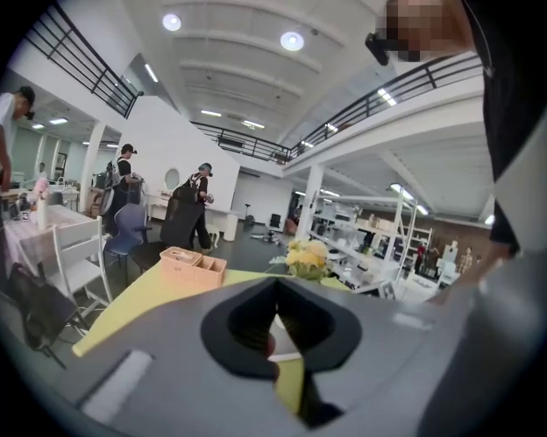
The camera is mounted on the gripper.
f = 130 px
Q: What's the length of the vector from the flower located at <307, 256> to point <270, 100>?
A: Roughly 21.8ft in a straight line.
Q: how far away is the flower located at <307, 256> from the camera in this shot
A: Roughly 1.3ft from the viewpoint.
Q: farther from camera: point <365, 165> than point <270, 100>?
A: No
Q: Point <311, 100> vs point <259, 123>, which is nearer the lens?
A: The closer one is point <311, 100>.
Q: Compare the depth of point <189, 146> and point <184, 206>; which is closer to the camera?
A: Point <184, 206> is nearer.
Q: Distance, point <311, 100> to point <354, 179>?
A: Around 10.8ft, point to point.
